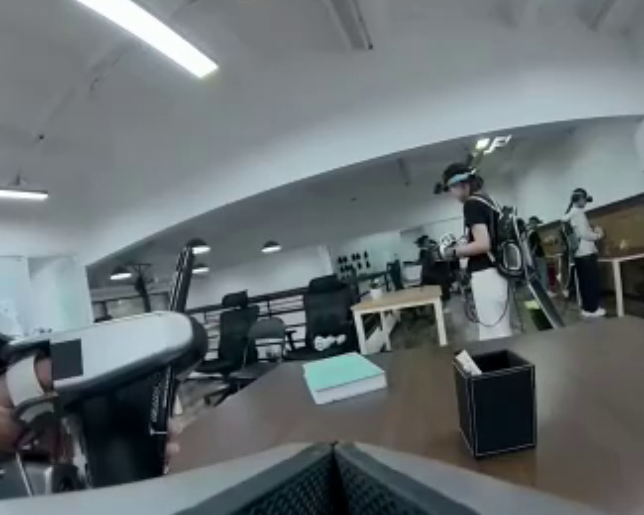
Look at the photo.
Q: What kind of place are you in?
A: A large indoor workspace.
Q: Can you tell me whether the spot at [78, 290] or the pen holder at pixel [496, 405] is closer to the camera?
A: pen holder at pixel [496, 405]
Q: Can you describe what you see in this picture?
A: A dark tabletop holds a teal-topped block and a black square container, while people wearing head-mounted gear and backpacks stand in a room with chairs and a light wooden table behind.
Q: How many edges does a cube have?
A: A cube has 12 edges.
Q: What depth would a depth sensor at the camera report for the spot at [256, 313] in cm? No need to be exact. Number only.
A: 313
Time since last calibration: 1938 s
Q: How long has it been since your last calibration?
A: It has been 1938 seconds since the last calibration.
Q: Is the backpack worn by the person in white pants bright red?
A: No, it's black.
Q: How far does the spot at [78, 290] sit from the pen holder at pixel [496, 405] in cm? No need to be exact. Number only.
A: 604
